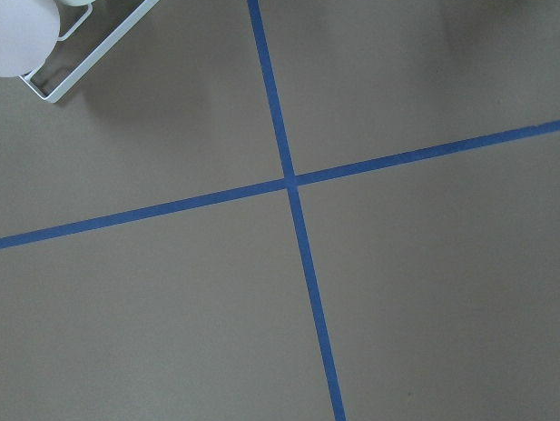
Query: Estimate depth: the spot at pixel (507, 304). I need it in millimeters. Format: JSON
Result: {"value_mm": 392}
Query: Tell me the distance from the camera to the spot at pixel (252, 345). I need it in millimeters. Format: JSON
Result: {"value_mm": 399}
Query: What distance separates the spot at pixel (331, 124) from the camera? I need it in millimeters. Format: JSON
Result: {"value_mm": 395}
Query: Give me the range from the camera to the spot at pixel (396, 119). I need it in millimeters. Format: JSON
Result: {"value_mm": 393}
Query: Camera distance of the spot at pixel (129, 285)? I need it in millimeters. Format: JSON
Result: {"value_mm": 401}
